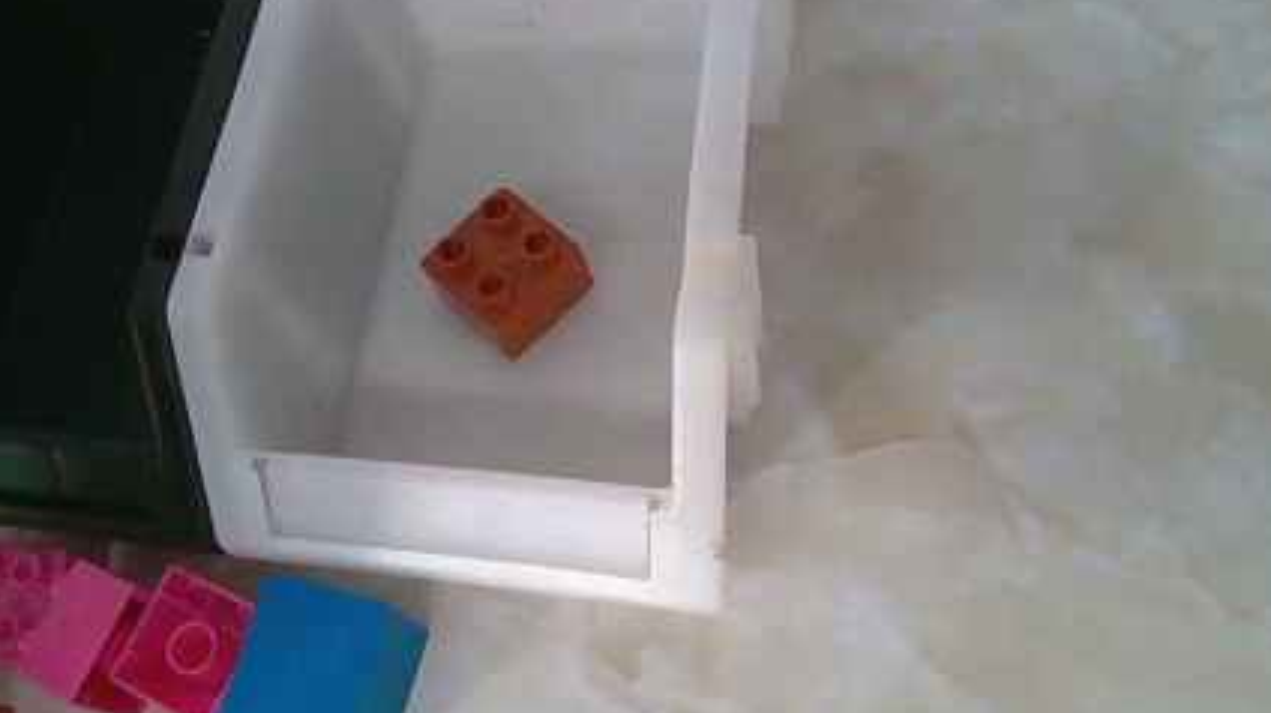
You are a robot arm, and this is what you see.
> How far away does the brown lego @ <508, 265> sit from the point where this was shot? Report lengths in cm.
Approximately 30.8 cm.
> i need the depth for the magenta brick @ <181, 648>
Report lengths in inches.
Its depth is about 11.4 in.
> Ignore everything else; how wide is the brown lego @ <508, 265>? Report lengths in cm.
I'd put it at 3.7 cm.
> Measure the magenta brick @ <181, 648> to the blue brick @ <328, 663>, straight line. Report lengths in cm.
They're about 4.6 cm apart.
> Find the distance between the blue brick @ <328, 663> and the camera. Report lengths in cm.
It's about 26.6 cm away.
